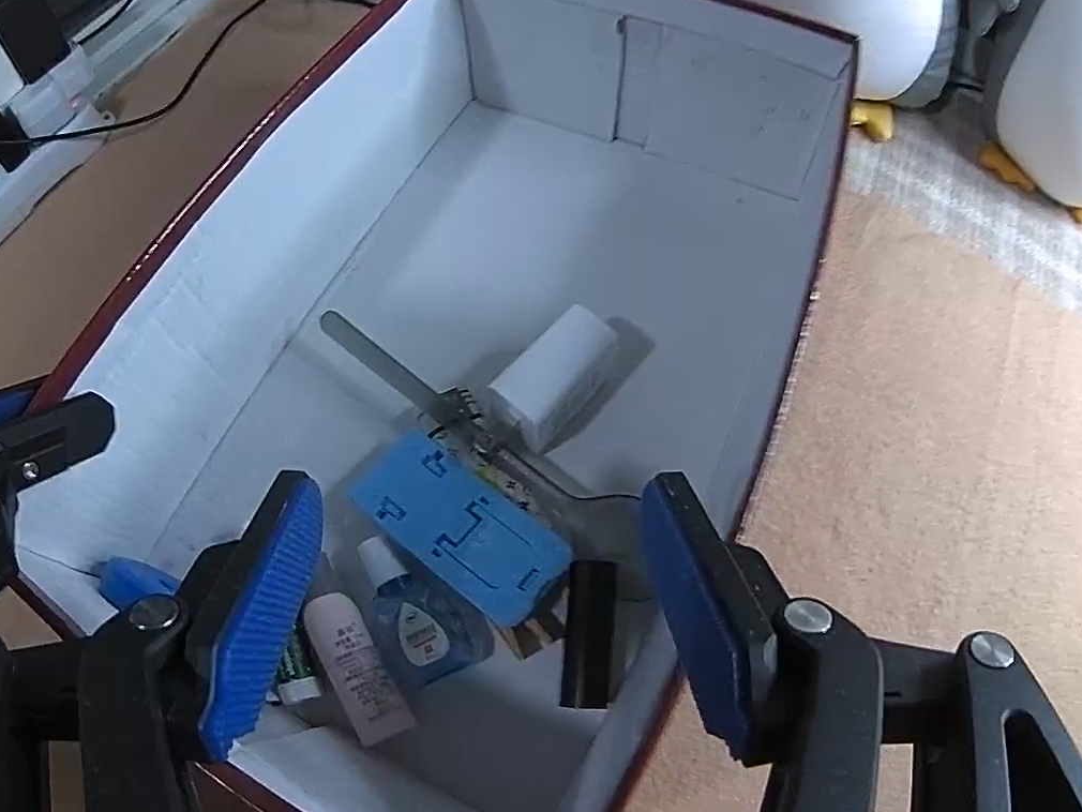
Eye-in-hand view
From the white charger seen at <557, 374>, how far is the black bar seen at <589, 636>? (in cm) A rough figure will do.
They're about 9 centimetres apart.
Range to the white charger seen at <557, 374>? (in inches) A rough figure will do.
It's about 9 inches away.
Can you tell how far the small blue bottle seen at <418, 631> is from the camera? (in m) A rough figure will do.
The depth is 0.20 metres.
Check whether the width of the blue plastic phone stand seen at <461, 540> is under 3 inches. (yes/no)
Yes
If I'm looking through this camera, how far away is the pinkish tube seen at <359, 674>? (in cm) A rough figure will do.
The depth is 19 centimetres.
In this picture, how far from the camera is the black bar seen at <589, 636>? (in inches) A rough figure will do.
I'd say 8 inches.
